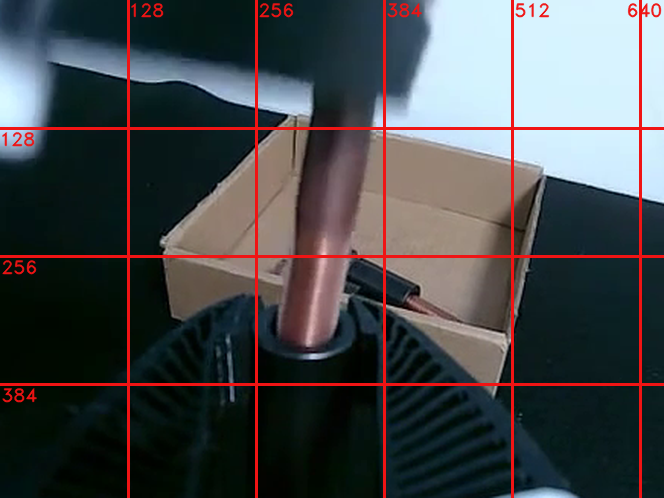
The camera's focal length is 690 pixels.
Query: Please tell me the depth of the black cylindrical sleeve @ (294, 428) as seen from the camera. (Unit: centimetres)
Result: 12.0 centimeters.
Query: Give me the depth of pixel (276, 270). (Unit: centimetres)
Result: 35.4 centimeters.
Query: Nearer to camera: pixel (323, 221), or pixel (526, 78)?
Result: Pixel (323, 221).
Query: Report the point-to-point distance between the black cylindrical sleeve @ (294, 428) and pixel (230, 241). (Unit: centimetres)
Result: 24.2 centimeters.
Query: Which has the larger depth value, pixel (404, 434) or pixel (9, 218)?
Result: Pixel (9, 218).
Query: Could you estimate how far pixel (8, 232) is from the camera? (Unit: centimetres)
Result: 37.4 centimeters.
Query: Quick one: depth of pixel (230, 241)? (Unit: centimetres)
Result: 35.5 centimeters.
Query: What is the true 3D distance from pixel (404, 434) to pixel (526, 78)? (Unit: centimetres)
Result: 36.2 centimeters.
